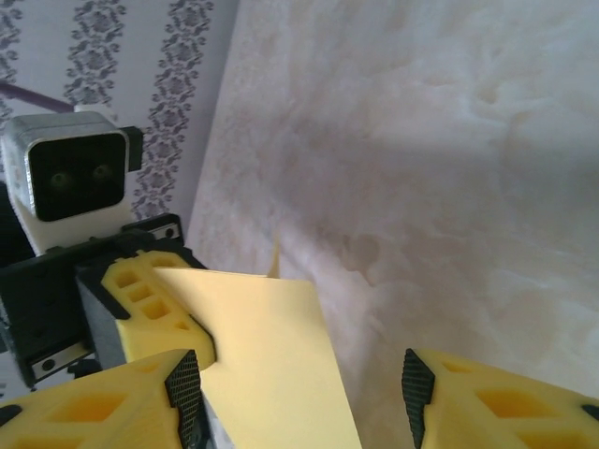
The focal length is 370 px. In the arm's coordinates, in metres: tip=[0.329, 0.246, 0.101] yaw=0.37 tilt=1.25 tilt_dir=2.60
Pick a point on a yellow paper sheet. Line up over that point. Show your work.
Yellow paper sheet: at (273, 387)
Spot straight below the gripper: (518, 369)
Gap right in the image ≈ -0.049 m
Gap up in the image ≈ -0.006 m
Image right, in the arm's axes = (cos(yaw), sin(yaw)) = (cos(0.37), sin(0.37)) = (0.932, 0.362)
Image up, in the arm's axes = (-sin(yaw), cos(yaw)) = (-0.362, 0.932)
Move = gap right × image right + gap up × image up = -0.049 × (0.932, 0.362) + (-0.006) × (-0.362, 0.932) = (-0.043, -0.023) m
New position = tip + move = (0.329, 0.246) + (-0.043, -0.023) = (0.286, 0.223) m
Distance to move = √((-0.043)² + (-0.023)²) = 0.049 m
Lined up to begin with (within 0.02 m)? 0.049 ≥ 0.02, so no
